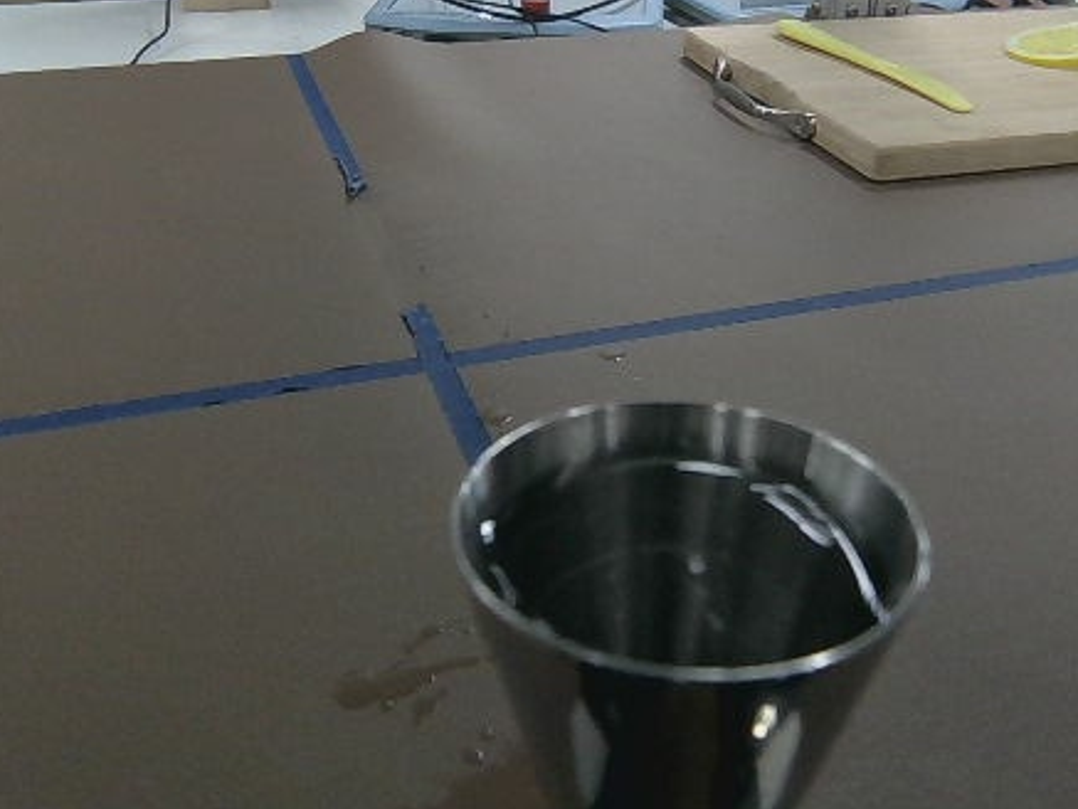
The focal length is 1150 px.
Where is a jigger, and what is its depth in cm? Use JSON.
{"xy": [691, 573], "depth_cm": 19.3}
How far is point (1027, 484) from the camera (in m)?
0.323
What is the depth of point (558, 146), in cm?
57.7
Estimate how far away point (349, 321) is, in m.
0.405
